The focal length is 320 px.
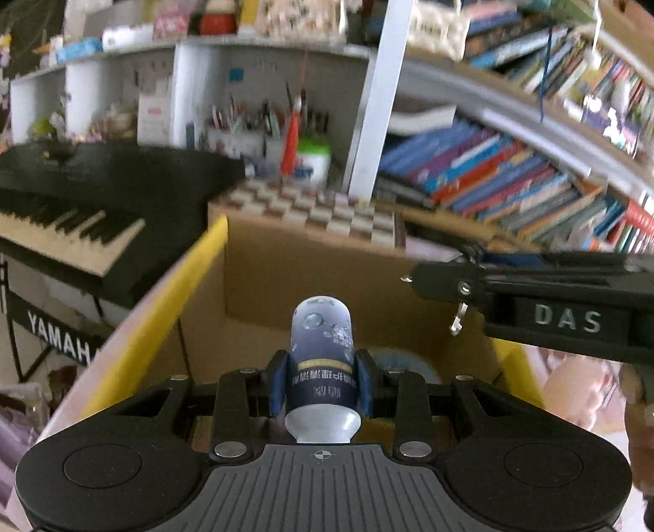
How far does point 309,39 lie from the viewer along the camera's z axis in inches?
15.19

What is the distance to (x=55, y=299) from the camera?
36.54 inches

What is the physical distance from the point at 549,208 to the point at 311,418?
2.198ft

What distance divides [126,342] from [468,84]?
637 millimetres

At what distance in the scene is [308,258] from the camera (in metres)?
0.260

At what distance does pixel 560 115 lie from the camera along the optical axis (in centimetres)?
39.3

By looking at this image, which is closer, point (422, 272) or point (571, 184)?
point (422, 272)

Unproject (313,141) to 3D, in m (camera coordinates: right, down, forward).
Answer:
(-0.026, -0.250, 0.600)

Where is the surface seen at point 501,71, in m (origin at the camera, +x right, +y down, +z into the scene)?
(0.327, -0.370, 0.442)

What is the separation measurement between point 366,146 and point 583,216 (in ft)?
1.696

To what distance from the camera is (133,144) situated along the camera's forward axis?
1.802 feet

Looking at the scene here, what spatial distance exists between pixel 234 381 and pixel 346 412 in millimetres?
44

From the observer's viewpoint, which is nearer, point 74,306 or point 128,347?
point 128,347

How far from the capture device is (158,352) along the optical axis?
0.154 meters

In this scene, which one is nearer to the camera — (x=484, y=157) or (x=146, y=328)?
(x=146, y=328)

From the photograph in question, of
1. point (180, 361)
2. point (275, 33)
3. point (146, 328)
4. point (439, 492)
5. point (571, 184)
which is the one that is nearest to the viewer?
point (439, 492)

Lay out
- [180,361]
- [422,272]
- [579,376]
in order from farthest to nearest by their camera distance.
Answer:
[579,376] → [180,361] → [422,272]

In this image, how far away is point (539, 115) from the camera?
47.3cm

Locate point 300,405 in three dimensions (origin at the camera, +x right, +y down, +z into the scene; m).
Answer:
(-0.010, 0.052, 0.110)

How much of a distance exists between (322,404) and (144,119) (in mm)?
756

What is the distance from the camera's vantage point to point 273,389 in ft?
0.332

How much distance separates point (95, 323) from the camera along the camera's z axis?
0.926 metres

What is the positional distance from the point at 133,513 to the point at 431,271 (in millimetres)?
117
